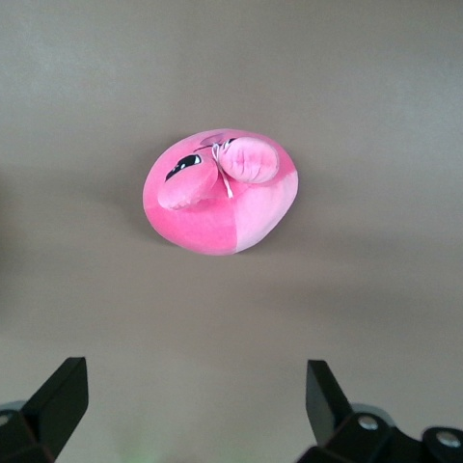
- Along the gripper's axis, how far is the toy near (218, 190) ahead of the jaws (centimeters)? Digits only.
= 20.5
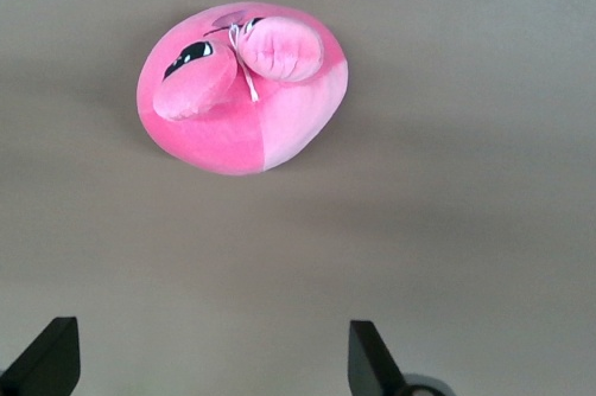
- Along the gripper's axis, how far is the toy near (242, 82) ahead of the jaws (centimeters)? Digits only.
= 16.3
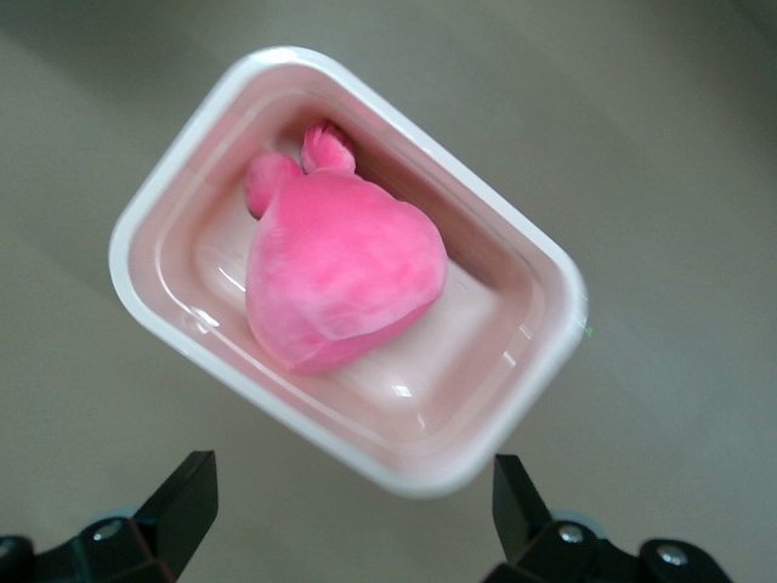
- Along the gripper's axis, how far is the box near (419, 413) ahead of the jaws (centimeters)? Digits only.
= 33.9
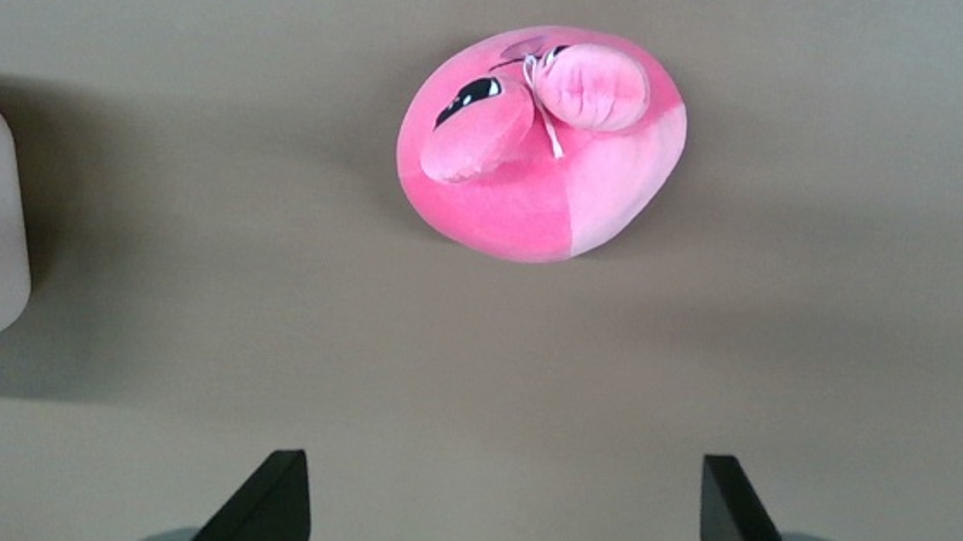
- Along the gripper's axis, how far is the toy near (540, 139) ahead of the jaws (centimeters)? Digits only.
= 18.7
